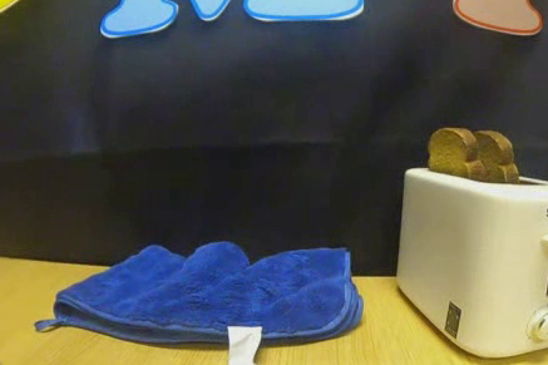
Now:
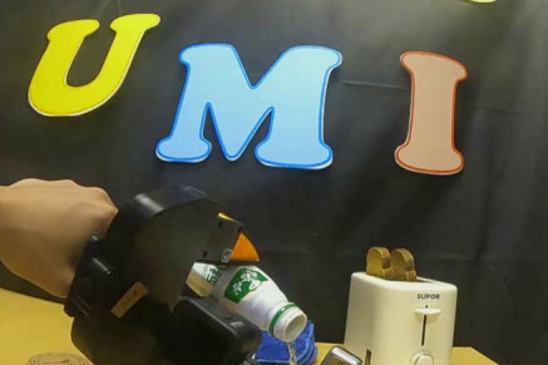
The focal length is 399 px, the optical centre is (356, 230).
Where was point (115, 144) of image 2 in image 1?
[50, 38]
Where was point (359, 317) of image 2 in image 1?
[426, 246]
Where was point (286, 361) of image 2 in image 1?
[316, 331]
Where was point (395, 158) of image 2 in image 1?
[453, 9]
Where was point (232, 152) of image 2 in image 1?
[209, 10]
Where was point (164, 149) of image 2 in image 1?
[112, 24]
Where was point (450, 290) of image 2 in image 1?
out of view
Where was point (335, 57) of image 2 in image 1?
out of view
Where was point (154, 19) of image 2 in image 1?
out of view
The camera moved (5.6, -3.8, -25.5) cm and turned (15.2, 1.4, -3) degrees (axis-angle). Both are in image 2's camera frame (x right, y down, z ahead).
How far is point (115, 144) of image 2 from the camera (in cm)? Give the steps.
Match in image 1: (50, 38)
Lens distortion: too large to triangulate
Depth ≈ 70.7 cm
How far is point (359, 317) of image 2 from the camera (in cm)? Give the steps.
Match in image 1: (426, 246)
Lens distortion: too large to triangulate
Depth ≈ 63.4 cm
